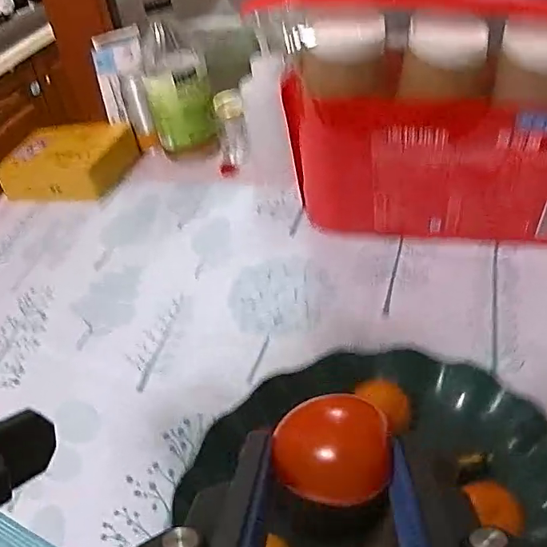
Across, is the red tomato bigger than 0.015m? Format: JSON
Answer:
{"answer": true}
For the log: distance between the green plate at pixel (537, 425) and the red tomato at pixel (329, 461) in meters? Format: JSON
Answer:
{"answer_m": 0.213}
